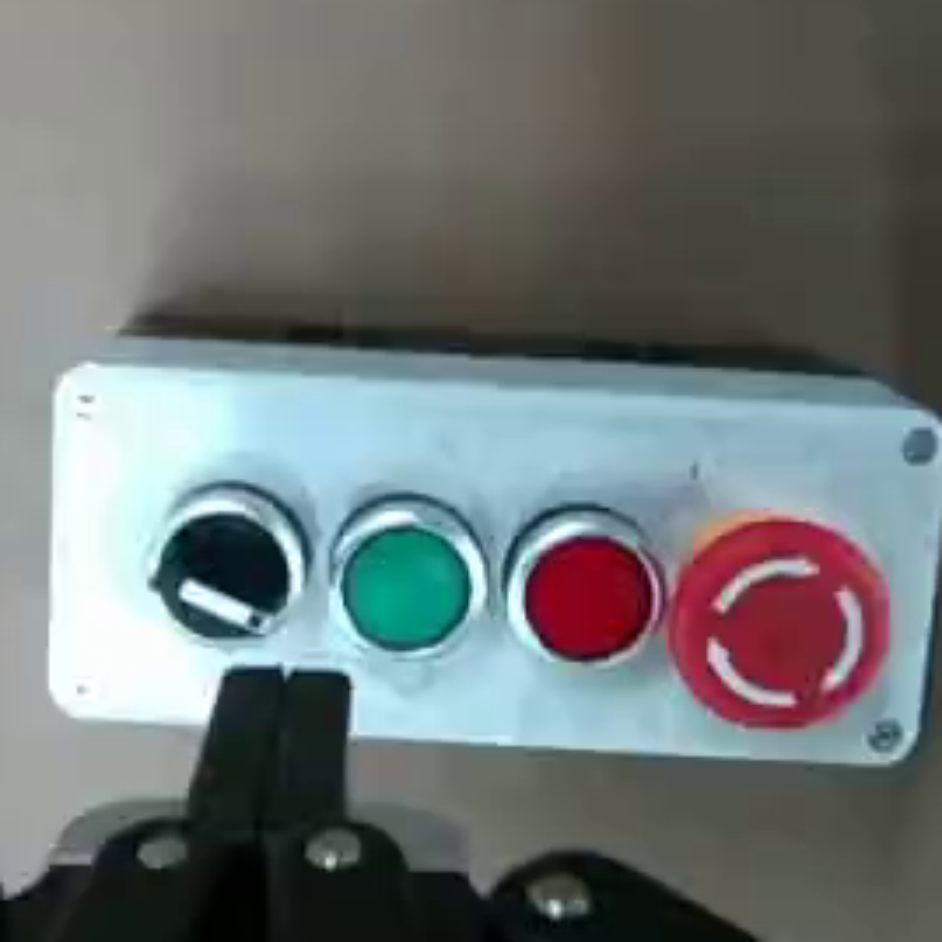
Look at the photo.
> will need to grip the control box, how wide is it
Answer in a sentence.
The control box has a width of 7.3 cm.
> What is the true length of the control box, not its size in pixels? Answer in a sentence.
Lengthwise, the control box comes in at around 16.8 cm.
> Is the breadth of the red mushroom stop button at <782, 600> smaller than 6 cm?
Yes.
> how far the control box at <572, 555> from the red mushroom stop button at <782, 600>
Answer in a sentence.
From the control box at <572, 555> to the red mushroom stop button at <782, 600> it is 3.7 cm.
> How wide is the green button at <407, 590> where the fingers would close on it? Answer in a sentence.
The physical width of the green button at <407, 590> comes out to 2.3 cm.
